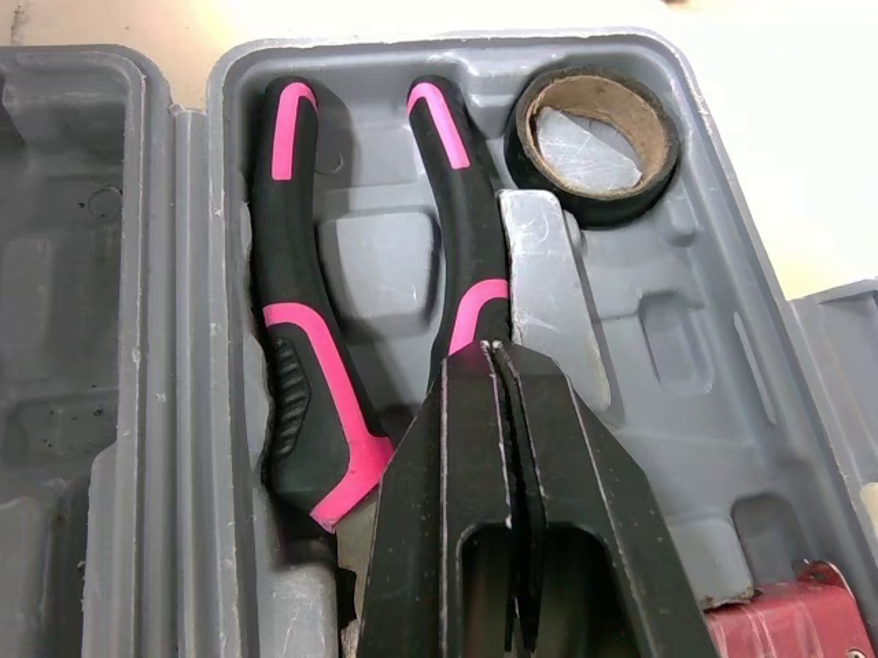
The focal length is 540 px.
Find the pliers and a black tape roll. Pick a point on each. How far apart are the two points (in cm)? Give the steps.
Pliers: at (331, 448), depth ~ 8.7 cm
Black tape roll: at (593, 92), depth ~ 12.5 cm
Offset across the image ~ 9.3 cm
Depth offset = 12.5 - 8.7 = 3.8 cm
Distance = sqrt(offset across the image**2 + depth offset**2) = sqrt(9.3**2 + 3.8**2) = 10.0 cm
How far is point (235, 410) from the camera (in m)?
0.09
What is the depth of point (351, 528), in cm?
8.5
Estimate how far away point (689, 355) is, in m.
0.11
